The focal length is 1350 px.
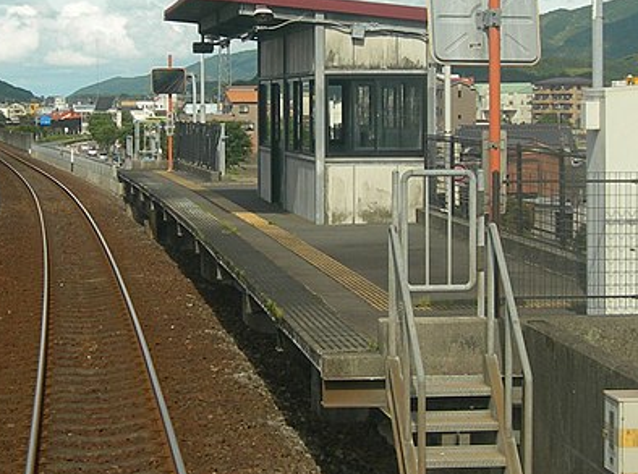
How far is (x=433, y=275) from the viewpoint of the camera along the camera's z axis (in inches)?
495

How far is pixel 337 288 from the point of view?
12063 millimetres

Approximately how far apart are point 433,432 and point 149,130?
5652 centimetres

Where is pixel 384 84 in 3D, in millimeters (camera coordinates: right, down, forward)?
(910, -2116, 18810)

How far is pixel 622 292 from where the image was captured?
9.85 metres

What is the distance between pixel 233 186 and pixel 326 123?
34.2ft

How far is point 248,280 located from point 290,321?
256 centimetres

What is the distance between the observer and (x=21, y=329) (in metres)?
16.4

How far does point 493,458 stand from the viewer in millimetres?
8277

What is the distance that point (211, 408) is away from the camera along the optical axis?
12.0m

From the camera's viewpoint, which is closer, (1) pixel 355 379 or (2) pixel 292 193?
(1) pixel 355 379

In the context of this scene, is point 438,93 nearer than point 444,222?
No

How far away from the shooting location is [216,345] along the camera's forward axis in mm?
15214

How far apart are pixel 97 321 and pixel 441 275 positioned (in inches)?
238

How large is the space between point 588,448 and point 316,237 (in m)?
9.74

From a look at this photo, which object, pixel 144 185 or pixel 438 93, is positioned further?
pixel 144 185

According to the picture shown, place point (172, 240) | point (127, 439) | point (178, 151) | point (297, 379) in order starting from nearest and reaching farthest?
point (127, 439), point (297, 379), point (172, 240), point (178, 151)

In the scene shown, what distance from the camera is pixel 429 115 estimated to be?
18.7m

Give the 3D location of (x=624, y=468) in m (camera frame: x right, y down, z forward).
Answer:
(1.45, 1.10, 6.62)

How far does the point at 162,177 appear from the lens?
3376cm

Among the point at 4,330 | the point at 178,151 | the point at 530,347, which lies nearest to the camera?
the point at 530,347

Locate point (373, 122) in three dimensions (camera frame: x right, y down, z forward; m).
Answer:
(0.76, -1.61, 18.92)

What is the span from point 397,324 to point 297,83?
39.2ft
